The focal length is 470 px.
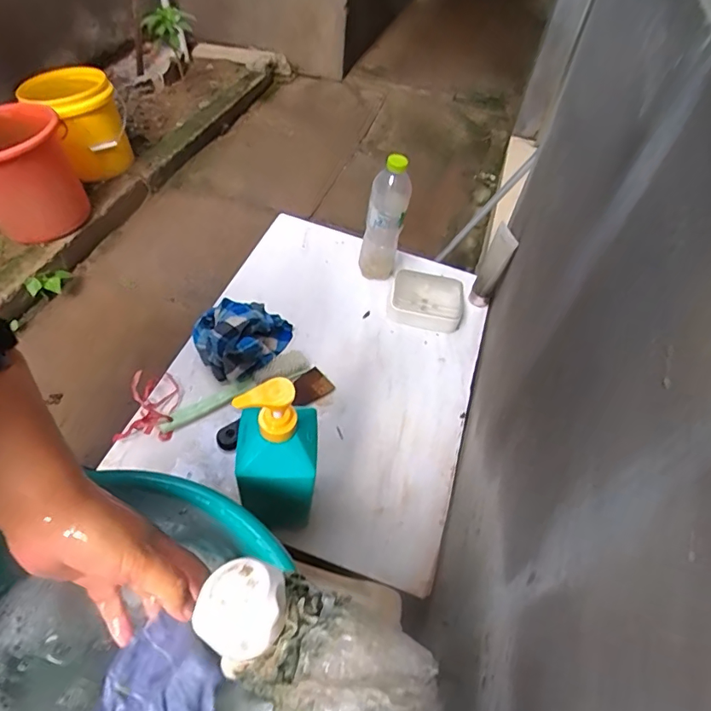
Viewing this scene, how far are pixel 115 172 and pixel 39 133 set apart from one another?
255 mm

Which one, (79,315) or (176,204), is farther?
(176,204)

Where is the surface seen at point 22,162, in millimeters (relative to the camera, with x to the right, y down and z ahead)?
(-862, -500, 1229)

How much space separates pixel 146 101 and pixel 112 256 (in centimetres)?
81.0

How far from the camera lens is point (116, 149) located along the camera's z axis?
146.7 cm

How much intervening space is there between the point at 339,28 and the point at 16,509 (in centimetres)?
229.2

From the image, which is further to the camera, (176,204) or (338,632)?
(176,204)

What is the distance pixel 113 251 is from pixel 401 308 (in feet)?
3.457

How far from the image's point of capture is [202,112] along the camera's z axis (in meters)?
1.825

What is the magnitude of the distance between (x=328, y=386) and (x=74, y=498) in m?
0.454

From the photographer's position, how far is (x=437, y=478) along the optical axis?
66.4 cm

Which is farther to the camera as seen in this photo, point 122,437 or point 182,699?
point 122,437

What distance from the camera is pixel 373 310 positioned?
83.8cm

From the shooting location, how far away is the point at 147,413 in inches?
25.41

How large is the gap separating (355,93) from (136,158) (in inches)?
38.52

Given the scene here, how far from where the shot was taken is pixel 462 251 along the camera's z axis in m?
1.581

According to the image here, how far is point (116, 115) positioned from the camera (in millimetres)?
1473

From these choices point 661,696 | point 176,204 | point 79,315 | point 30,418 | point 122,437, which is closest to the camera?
point 661,696

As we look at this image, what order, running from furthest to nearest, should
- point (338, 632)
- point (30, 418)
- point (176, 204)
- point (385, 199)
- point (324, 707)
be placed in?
point (176, 204) → point (385, 199) → point (30, 418) → point (338, 632) → point (324, 707)

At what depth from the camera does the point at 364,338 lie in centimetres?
80.7

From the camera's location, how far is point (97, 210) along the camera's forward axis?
1.372 m

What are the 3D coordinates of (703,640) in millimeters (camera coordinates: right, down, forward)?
(100, 82, 136)

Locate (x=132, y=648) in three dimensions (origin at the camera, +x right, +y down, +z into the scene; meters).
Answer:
(-0.171, 0.224, 0.363)
